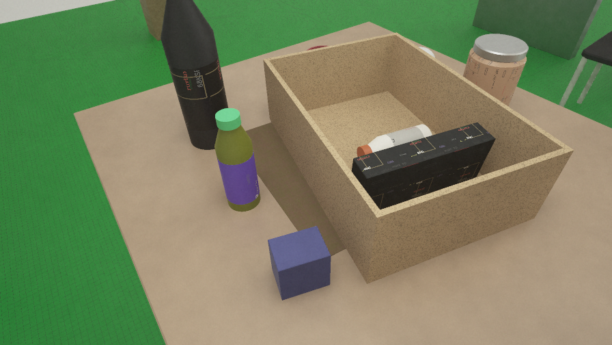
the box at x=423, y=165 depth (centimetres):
47.2
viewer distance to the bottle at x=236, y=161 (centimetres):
47.6
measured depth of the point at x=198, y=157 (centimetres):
63.2
